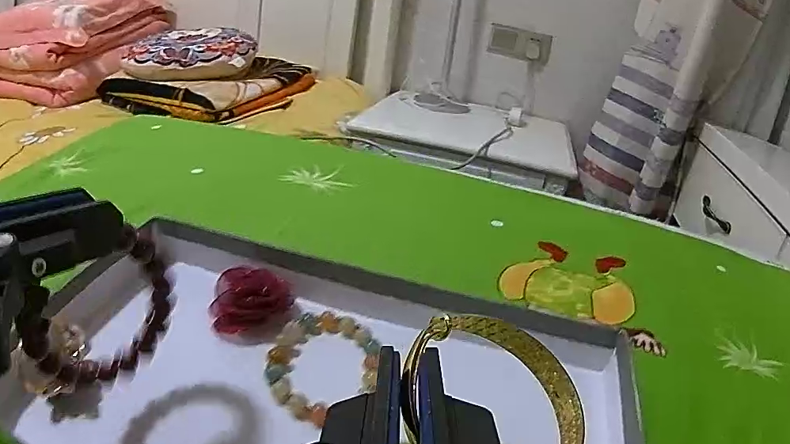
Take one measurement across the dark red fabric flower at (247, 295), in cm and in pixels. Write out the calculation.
Real span ≈ 3.5 cm
Edge pixels: (237, 266), (258, 326)
Span in pixels = sqrt((258 - 237)^2 + (326 - 266)^2) = 64 px
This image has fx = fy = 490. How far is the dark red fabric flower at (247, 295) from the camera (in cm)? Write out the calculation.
Distance = focal length * real span / span in pixels = 490 * 3.5 / 64 = 26.8 cm
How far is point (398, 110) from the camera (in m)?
1.218
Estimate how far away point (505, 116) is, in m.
1.287
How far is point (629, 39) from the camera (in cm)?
118.7
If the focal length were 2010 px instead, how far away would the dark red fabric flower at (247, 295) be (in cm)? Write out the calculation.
Distance = focal length * real span / span in pixels = 2010 * 3.5 / 64 = 109.9 cm
